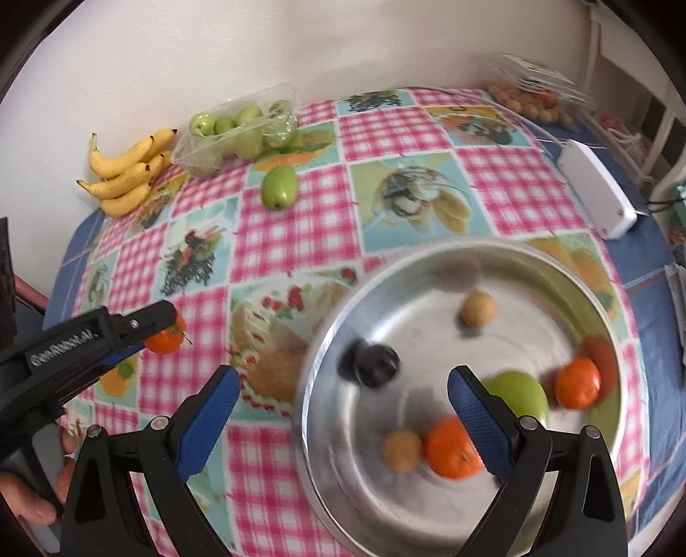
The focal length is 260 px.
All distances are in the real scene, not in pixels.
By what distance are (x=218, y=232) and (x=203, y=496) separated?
26.6cm

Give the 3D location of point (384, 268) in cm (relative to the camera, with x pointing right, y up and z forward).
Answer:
(2.7, 1.7, 16.6)

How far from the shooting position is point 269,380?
18.6 cm

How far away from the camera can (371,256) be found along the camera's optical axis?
0.21 meters

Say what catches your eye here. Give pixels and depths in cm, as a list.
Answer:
- green mango (521, 396): 11.3 cm
- dark plum (377, 364): 15.4 cm
- metal bowl (343, 480): 13.6 cm

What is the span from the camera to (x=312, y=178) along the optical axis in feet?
0.86

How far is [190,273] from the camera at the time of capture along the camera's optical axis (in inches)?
9.75

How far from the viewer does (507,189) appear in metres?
0.21

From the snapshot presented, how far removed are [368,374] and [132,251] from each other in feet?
1.23

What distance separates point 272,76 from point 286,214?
10.81 inches

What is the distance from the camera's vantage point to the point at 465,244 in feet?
0.53

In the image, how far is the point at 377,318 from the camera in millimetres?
176

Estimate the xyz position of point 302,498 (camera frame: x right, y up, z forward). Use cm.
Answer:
(-2.8, -14.4, 14.4)

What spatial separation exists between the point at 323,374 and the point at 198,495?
6.57 inches

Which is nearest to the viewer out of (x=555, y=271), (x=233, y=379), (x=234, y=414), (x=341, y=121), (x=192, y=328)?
(x=233, y=379)

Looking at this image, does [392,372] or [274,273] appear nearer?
[392,372]

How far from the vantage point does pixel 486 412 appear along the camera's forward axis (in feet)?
0.24

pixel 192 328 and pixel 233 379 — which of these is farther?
pixel 192 328
